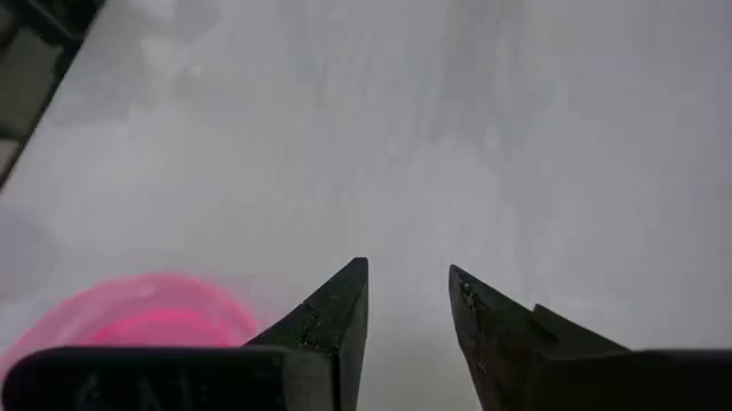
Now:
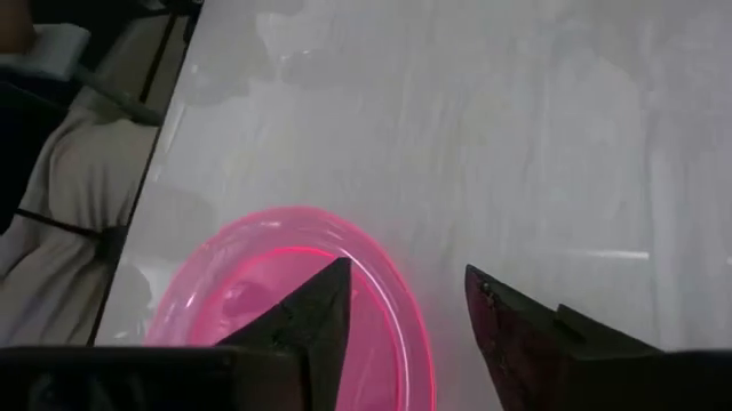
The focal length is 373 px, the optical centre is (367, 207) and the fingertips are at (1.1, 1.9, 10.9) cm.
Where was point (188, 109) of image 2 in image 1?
[53, 129]
